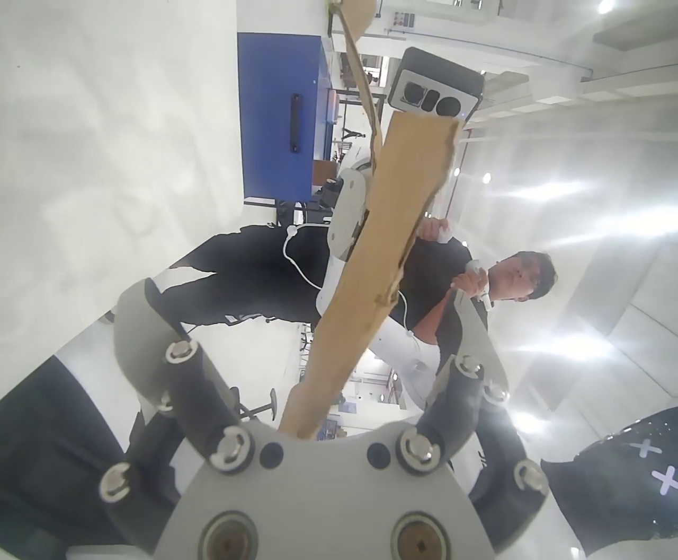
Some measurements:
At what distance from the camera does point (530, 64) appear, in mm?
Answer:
It's roughly 4070 mm from the lens.
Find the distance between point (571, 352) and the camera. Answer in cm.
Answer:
The camera is 381.2 cm from point (571, 352).
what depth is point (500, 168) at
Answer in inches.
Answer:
Maybe 219.2 in.
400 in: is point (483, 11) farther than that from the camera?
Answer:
No
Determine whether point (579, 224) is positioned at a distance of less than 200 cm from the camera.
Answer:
No
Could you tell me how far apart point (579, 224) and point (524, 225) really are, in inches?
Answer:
Around 38.6 in.
